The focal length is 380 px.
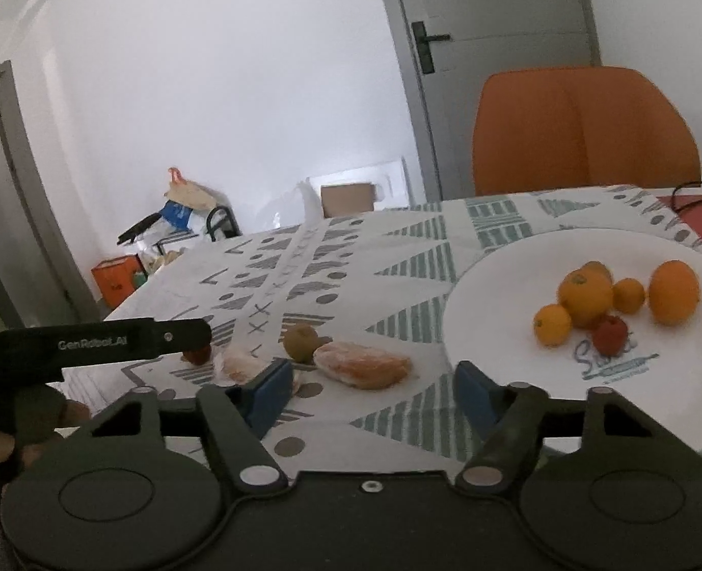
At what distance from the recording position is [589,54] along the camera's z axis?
1135 millimetres

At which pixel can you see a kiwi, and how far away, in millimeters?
(301,342), 263 millimeters

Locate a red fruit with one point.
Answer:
(609,334)

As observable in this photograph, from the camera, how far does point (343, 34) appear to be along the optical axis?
4.421 feet

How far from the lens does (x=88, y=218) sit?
215.2 cm

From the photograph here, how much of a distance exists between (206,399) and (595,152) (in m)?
0.751

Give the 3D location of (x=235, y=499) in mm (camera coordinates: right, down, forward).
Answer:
(-19, 34, 52)

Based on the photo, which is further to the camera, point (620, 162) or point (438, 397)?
point (620, 162)

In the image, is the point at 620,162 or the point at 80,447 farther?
the point at 620,162

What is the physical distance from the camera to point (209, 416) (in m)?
0.077

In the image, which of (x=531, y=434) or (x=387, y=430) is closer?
(x=531, y=434)

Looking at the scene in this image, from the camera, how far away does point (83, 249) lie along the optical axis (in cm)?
219.3

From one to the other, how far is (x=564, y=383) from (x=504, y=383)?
0.118 feet

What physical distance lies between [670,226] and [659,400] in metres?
0.214

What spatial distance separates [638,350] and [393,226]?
0.304 m

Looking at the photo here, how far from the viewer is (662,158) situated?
0.493 m

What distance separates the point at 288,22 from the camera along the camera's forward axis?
1353 millimetres

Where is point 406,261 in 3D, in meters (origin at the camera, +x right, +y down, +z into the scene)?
(0.051, -0.022, 0.350)

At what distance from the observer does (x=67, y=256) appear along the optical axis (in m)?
2.110

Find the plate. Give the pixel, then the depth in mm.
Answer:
[505,314], 226 mm

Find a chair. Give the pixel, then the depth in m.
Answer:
[586,131], 0.576 m
